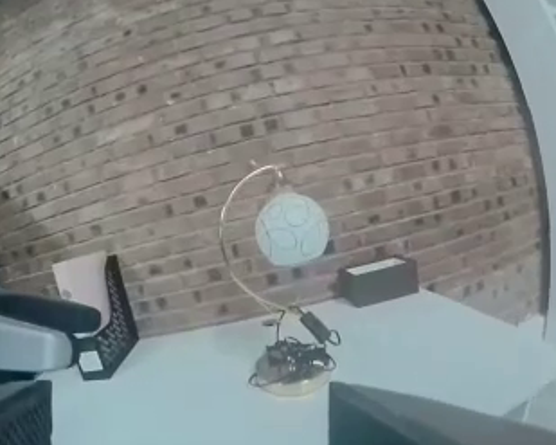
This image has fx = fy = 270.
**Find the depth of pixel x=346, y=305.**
83.5 cm

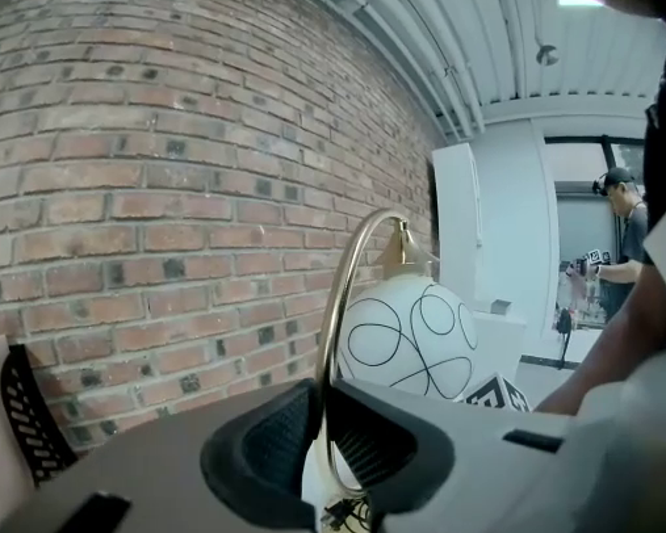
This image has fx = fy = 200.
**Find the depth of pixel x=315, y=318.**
56.1 cm

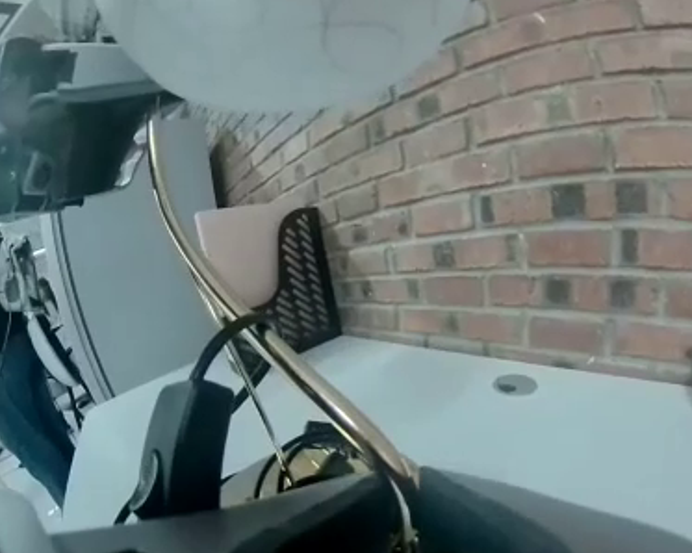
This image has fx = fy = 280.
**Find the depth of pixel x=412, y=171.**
45.4 cm

